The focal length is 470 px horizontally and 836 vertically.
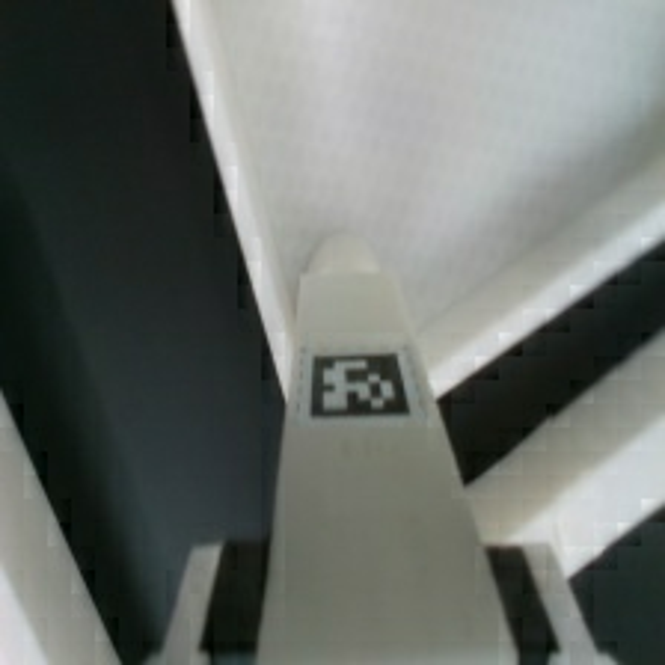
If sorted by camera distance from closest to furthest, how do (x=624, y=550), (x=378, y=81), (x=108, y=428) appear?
(x=378, y=81), (x=108, y=428), (x=624, y=550)

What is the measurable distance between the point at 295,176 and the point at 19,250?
109 mm

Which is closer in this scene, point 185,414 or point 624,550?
point 185,414

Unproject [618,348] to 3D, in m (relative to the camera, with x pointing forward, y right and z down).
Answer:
(0.202, 0.121, 0.005)

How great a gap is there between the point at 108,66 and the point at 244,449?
0.10 meters

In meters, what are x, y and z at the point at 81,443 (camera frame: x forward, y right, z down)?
(0.199, -0.108, 0.028)

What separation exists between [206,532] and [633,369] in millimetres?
188

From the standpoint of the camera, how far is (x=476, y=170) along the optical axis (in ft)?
0.60

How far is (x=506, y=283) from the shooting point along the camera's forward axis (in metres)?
0.18

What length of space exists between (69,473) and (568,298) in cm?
20.3

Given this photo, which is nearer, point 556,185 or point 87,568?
point 556,185

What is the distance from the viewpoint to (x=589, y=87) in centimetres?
18.1

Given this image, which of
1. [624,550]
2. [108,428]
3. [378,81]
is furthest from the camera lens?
[624,550]

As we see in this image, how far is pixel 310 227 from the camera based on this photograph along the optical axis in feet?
0.61

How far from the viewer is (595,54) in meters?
0.18

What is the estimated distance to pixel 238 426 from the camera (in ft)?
0.66

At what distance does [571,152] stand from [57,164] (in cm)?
19.8

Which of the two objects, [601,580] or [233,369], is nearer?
[233,369]

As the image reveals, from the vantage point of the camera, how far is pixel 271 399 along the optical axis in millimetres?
199

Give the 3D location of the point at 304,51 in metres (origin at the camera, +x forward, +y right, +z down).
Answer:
(0.174, -0.012, -0.057)

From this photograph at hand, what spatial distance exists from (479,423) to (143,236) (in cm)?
14.6

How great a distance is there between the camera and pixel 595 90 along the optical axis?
18.2 cm

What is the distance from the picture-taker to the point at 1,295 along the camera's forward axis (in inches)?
7.35
